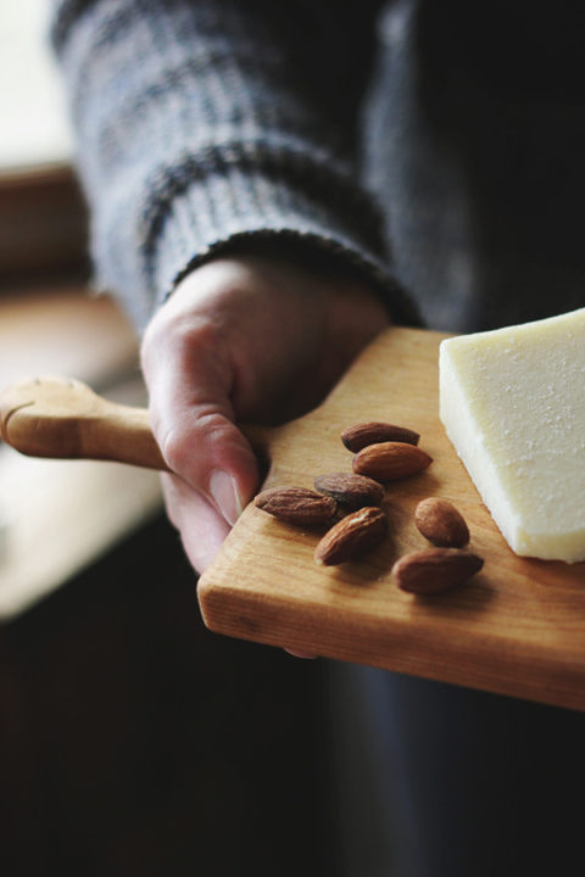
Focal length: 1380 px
The depth gap between the roasted almond near (435, 569) and the farther surface at (495, 137) is 19.6 cm.
The scene depth at the sweater cuff is 46.1 cm.
The depth of the surface at (464, 729) is 48.9 cm.
Straight-line distance, the roasted almond near (435, 569) to the sweater cuff near (265, 229): 15.3 cm.
The range from the camera to the surface at (218, 137) is 51.2 cm.
